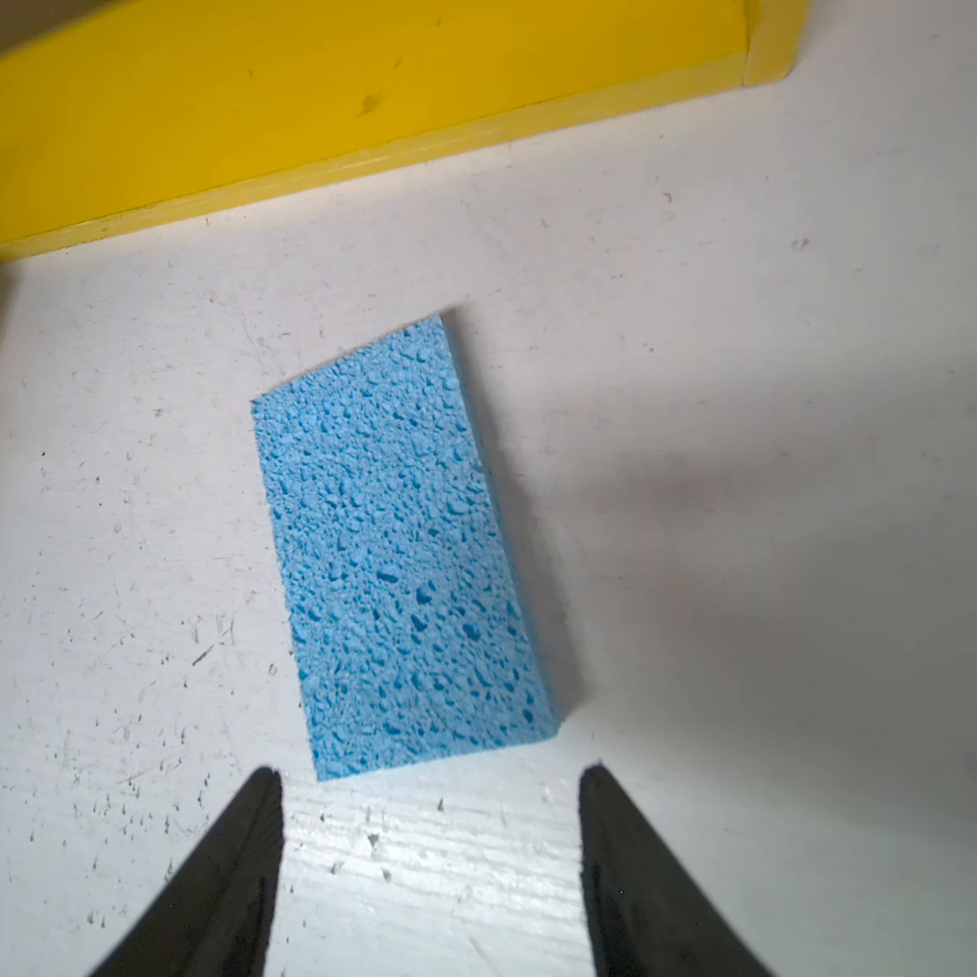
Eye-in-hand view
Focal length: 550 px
Need the blue sponge at column 419, row 673's length. Give it in centimetres. A rough figure will do. Say it as you would aloud.
Twelve centimetres.
